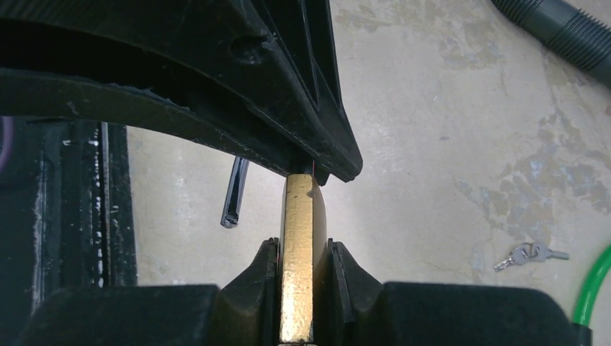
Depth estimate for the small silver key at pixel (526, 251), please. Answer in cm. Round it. 33cm
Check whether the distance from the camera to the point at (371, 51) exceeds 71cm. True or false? false
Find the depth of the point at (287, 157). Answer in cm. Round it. 11cm
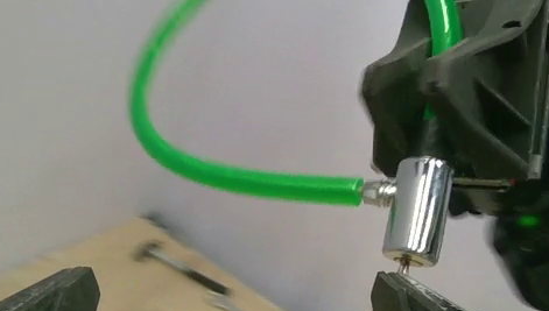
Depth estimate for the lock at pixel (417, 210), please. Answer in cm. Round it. 20cm
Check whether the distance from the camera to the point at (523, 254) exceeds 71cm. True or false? false
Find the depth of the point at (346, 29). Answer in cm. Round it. 77cm
